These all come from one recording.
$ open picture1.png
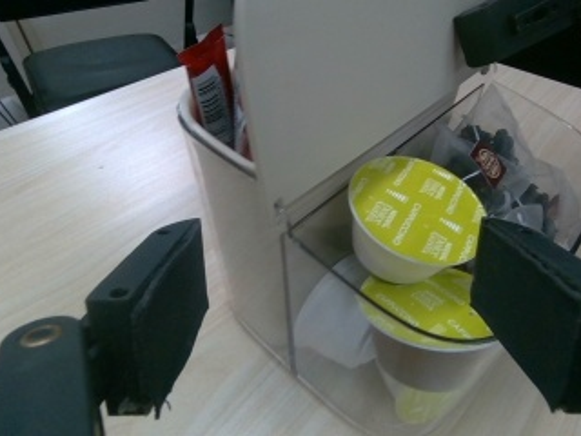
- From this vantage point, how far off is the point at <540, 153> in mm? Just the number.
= 209
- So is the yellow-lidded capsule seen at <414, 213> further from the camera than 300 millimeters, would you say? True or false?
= false
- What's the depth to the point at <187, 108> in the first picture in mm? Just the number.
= 161
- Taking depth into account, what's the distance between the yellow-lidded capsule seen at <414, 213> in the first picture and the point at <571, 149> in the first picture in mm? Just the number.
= 109
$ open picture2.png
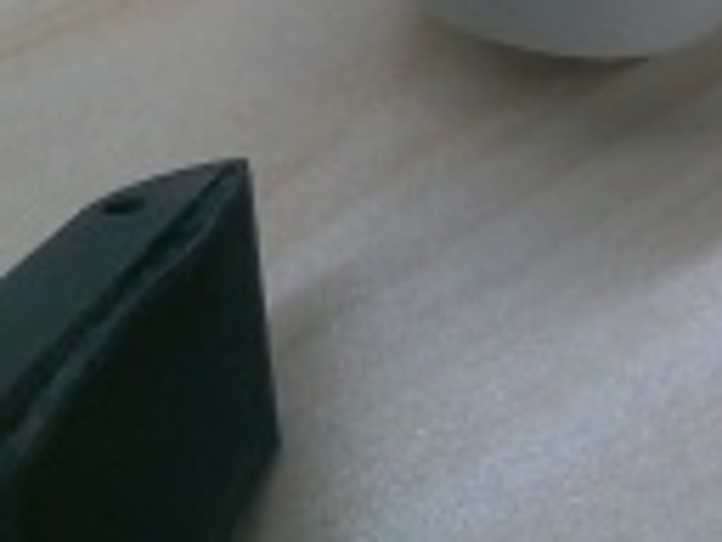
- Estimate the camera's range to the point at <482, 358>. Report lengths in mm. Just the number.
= 107
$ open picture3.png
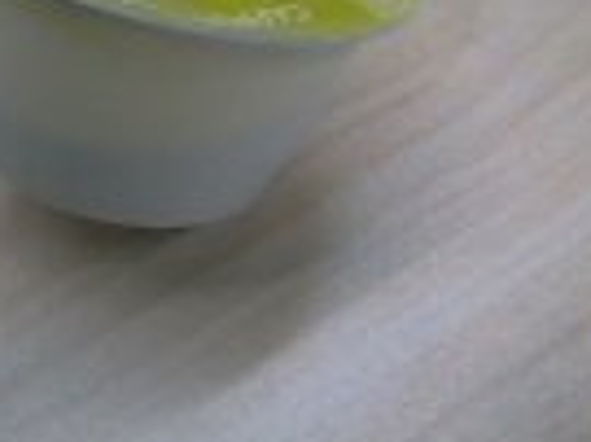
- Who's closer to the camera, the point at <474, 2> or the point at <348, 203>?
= point at <348, 203>
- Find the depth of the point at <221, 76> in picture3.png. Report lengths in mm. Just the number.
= 89
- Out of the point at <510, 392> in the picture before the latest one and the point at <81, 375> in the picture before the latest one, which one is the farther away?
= point at <510, 392> in the picture before the latest one
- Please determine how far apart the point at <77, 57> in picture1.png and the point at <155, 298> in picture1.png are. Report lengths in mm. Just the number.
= 1267
